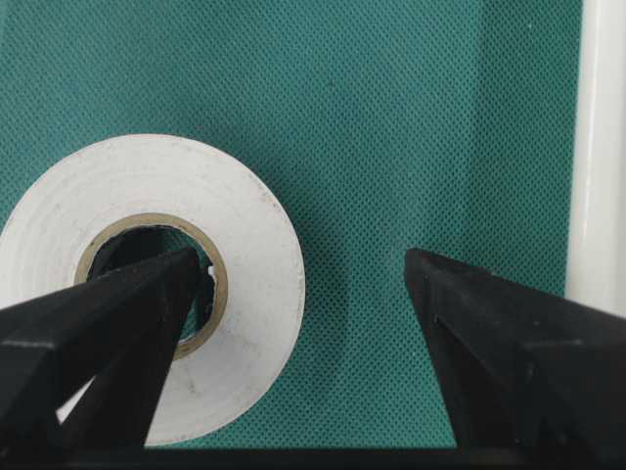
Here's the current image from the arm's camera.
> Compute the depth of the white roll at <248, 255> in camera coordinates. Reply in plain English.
The depth is 15.8 centimetres.
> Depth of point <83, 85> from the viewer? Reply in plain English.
17.4 centimetres from the camera.
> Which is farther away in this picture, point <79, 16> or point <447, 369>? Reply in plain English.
Point <79, 16>, it's more distant.
